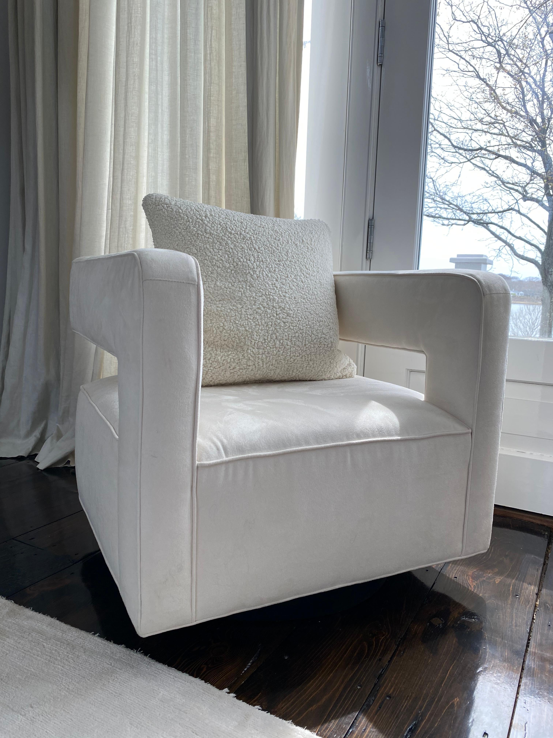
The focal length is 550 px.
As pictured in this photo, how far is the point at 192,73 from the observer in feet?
5.74

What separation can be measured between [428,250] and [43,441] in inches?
59.7

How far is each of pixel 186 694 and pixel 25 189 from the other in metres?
1.86

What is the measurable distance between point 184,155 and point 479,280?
1113mm

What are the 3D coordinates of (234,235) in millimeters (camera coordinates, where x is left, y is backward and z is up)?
(95, -1253, 304)

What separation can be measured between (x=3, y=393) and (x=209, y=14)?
4.92 ft

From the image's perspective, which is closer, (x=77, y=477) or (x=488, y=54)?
(x=77, y=477)

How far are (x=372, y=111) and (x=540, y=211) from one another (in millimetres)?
644

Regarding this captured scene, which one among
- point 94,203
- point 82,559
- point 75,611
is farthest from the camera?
point 94,203

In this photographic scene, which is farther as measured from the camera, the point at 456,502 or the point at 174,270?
the point at 456,502

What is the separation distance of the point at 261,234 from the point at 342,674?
3.00 feet

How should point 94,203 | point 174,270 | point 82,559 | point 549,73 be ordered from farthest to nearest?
point 94,203, point 549,73, point 82,559, point 174,270

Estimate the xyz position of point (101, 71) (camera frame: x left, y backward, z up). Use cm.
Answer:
(57, -180, 98)

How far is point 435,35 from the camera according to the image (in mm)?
1713

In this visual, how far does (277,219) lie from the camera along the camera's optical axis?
1.39m

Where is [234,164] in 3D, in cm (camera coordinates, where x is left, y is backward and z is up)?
(14, -179, 66)

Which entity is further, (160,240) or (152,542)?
(160,240)

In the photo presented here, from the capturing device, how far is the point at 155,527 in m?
0.81

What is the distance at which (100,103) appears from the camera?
1814 millimetres

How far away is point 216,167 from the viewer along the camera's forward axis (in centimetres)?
180

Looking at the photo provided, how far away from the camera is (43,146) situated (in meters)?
1.97

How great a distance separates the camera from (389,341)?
130cm

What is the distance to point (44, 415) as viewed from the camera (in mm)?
2055
